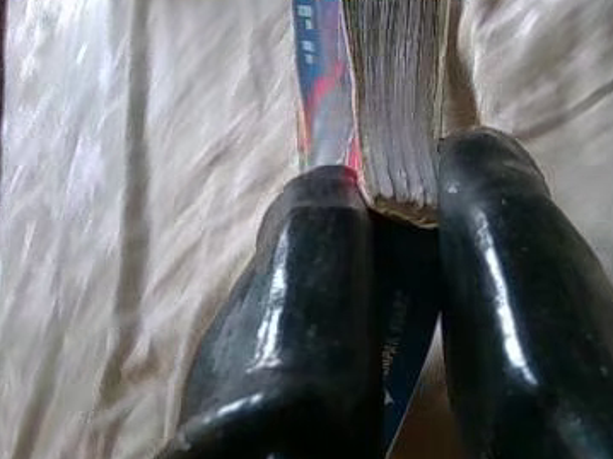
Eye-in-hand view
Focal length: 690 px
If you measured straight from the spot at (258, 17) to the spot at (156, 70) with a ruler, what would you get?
13.9 cm
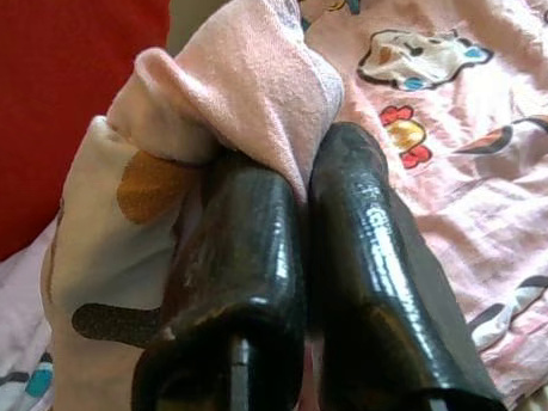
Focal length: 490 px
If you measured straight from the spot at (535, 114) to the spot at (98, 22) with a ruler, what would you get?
48.3 cm
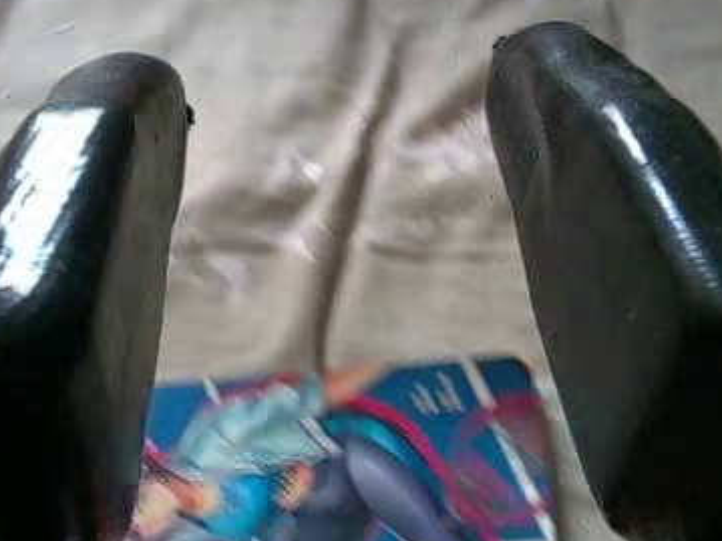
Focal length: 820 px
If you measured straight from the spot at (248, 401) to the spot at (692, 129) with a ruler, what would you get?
31.4 cm
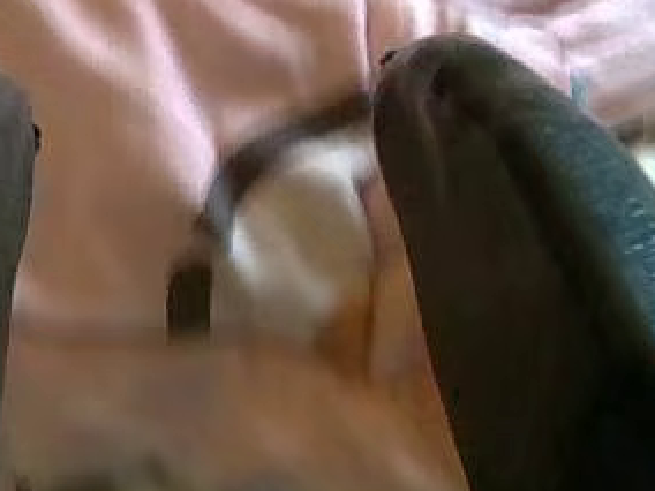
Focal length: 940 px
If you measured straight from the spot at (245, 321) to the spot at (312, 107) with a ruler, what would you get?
5.2 cm
